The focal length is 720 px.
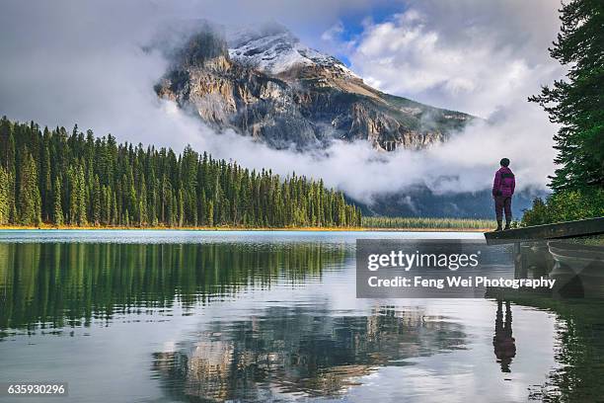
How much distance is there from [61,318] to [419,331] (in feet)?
39.9

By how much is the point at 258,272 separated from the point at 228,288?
13245mm

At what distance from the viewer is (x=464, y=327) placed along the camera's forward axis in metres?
23.0

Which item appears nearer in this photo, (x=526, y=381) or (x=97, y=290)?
(x=526, y=381)

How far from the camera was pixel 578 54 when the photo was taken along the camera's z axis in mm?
51625

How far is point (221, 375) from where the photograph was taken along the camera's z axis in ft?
49.7

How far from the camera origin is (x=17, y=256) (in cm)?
6281

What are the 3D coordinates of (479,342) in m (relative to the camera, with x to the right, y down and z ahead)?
(4.90, 3.89, 19.86)

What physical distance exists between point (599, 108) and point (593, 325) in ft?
84.1

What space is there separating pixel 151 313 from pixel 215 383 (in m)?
12.8

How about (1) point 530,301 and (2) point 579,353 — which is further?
(1) point 530,301

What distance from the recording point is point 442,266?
64062 mm

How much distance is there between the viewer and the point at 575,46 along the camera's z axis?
5088cm

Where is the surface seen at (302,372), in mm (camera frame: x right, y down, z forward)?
(11, 3717, 15586)

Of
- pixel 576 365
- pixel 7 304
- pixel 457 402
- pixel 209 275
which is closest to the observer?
pixel 457 402

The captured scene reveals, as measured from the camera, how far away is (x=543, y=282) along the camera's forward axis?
137ft

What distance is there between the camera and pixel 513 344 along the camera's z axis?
19516 mm

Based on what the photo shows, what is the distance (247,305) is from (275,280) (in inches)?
545

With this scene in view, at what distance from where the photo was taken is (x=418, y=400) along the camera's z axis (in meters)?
13.2

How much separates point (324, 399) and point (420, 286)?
92.6 feet

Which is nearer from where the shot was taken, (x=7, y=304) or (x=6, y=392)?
(x=6, y=392)

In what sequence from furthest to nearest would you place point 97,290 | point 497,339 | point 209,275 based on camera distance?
1. point 209,275
2. point 97,290
3. point 497,339

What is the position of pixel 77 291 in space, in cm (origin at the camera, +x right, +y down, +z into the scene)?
(-1054, 424, 3372)
